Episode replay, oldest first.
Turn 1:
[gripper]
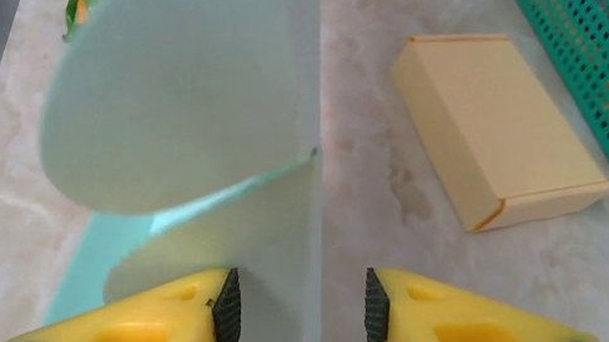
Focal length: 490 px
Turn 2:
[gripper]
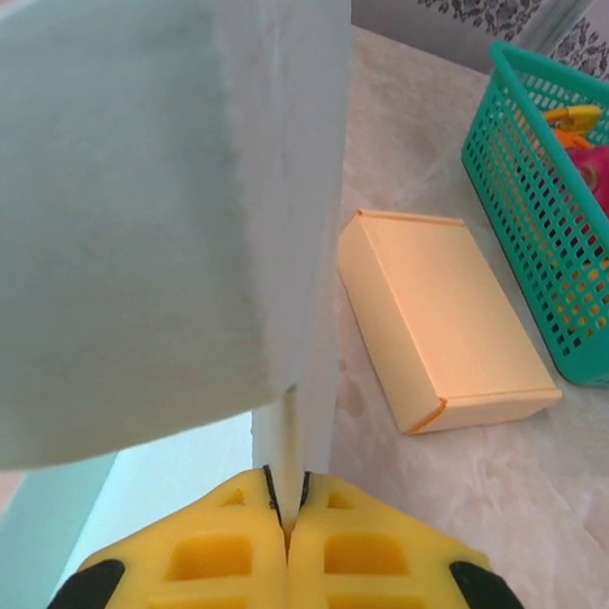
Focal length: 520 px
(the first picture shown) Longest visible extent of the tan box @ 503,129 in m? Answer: about 0.156 metres
